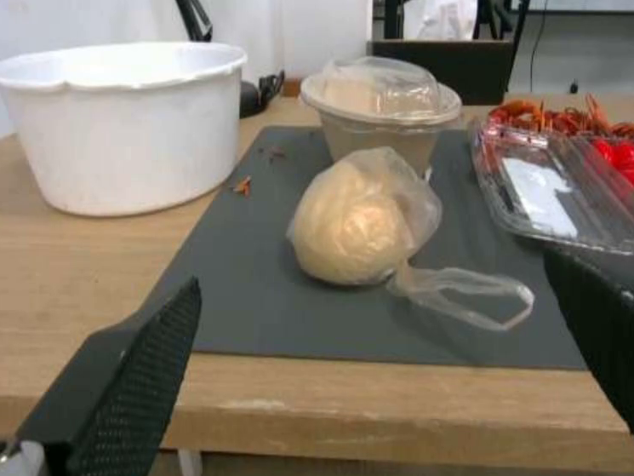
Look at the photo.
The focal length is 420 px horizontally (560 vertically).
Operator: Tell which is farther away: point (109, 473) or point (489, 243).
Robot: point (489, 243)
Operator: Tell which is farther away: point (91, 33) or point (399, 287).
Robot: point (91, 33)
Operator: Tell which is farther away: point (441, 63) or point (160, 272).
Robot: point (441, 63)
Operator: Determine the distance from point (489, 243) to point (441, 63). (Unit: millimeters)
Robot: 416 mm
Operator: Point (160, 272) is how far from point (399, 287) in millimeters?
Robot: 173 mm
Operator: What distance separates point (135, 53) from the camera in millimeters?
Robot: 504 mm
